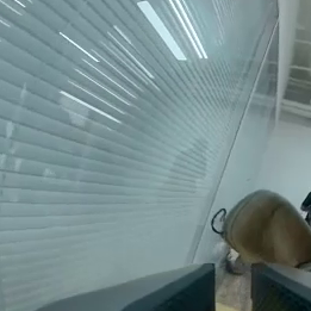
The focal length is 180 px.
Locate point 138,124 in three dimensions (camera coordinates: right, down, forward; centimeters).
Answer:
(-4.0, -7.1, 43.5)

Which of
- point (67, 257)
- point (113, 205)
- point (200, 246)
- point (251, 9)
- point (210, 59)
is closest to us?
point (67, 257)

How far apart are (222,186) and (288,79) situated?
3.012m

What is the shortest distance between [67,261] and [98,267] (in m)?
0.102

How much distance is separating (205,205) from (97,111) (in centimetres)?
81.5

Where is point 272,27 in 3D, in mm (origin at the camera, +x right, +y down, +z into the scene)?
(776, -1019, 1013)

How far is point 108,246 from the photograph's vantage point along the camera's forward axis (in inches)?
17.70

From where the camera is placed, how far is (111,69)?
1.105 feet

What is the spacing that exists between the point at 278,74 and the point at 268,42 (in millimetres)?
807

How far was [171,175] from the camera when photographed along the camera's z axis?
60.6 centimetres

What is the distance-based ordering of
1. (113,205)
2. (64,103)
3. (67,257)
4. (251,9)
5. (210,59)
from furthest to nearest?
(251,9)
(210,59)
(113,205)
(67,257)
(64,103)

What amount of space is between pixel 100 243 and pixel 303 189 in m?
3.364

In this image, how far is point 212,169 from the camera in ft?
2.967

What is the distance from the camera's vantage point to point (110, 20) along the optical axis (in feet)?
0.967

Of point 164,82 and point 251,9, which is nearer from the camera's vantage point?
point 164,82

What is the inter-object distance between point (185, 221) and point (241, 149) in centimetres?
76.9

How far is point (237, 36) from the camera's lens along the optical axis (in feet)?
2.247

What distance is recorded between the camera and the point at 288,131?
2748 mm

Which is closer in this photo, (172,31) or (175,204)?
(172,31)

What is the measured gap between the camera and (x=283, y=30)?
1.229m

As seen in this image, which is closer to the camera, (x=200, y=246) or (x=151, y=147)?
(x=151, y=147)

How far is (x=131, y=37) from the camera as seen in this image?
34.0cm

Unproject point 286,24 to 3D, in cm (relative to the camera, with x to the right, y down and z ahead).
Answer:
(114.5, -137.2, 125.3)
